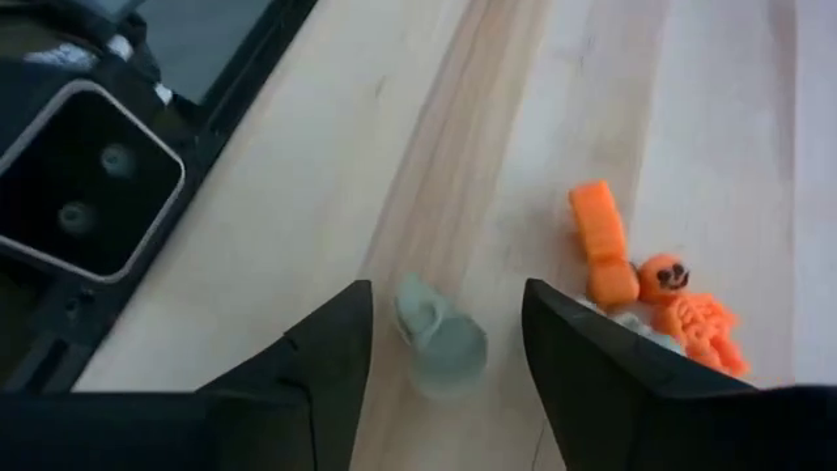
In the approach direction, what's the distance between the fingertips and the orange block near [602, 242]?
0.013m
Compute the x-y correction (end-effector frame, no approach) needed to point the gripper at the orange block near [602, 242].
Right: 0.041m, up: 0.012m
Tell me the sideways offset of the pale grey-beige trinket near [442, 343] relative to the end effector.
Left: 0.003m
Going by the picture from the wrist, should the gripper shift up or shift down to point at the pale grey-beige trinket near [442, 343]?
Down
